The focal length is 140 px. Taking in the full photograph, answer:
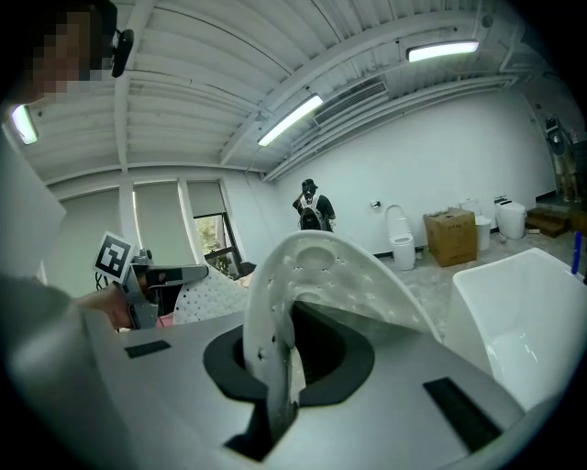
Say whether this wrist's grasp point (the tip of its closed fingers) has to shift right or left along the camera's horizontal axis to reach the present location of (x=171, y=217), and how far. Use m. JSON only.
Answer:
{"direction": "left", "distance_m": 2.114}

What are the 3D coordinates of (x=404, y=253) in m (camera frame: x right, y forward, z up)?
(1.705, 1.754, -0.305)

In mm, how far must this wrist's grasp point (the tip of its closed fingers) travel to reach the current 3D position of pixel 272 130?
2439

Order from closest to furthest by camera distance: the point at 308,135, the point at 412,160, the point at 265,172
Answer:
the point at 412,160 → the point at 308,135 → the point at 265,172

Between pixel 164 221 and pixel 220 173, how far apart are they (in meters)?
1.520

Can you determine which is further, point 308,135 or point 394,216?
point 308,135

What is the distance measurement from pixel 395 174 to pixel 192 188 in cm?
396.5

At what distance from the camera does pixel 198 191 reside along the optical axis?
2471 mm

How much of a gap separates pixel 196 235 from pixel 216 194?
1.076 m

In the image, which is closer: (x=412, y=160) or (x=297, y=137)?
(x=412, y=160)

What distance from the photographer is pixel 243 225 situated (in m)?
2.922

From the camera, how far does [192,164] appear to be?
2113 mm

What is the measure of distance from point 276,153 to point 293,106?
1.368 m

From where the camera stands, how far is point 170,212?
1992 millimetres

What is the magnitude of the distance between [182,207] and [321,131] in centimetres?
295.0

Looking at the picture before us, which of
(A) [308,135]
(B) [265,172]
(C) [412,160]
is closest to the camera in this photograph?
(C) [412,160]

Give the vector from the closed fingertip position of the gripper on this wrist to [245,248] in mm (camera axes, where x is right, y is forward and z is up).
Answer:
(-970, 2736, -257)

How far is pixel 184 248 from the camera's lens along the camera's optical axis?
209.0cm

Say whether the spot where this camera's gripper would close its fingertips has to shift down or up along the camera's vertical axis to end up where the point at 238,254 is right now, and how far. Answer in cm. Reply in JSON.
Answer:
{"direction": "down", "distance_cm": 40.4}

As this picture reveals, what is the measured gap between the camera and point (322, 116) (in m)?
1.912

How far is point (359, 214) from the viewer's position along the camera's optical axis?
2707 mm

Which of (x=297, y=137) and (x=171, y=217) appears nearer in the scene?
(x=171, y=217)

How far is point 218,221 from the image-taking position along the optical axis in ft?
9.156

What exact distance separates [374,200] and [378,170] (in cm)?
59.8

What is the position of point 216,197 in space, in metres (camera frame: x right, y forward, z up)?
(-1.619, 2.754, 0.779)

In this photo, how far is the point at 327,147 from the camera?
2685mm

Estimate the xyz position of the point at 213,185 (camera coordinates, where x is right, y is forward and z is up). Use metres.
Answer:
(-1.718, 2.724, 1.050)
